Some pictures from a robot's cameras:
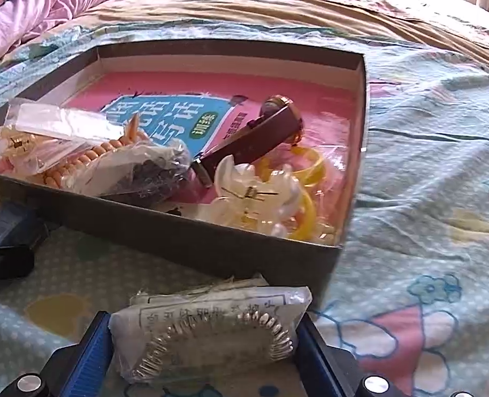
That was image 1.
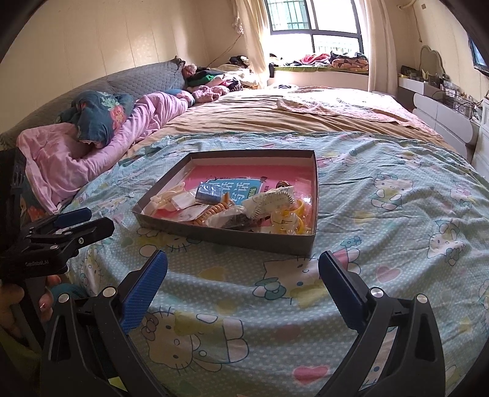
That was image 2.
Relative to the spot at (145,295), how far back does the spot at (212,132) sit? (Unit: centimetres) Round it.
62
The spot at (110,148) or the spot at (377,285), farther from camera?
spot at (110,148)
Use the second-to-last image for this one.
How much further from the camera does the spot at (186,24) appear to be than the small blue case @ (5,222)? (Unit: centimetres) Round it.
37
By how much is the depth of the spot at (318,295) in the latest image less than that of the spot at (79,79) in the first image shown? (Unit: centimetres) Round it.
15
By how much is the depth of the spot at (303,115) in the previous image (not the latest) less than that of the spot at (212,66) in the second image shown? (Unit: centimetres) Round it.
213
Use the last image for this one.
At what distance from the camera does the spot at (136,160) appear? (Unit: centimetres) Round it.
61
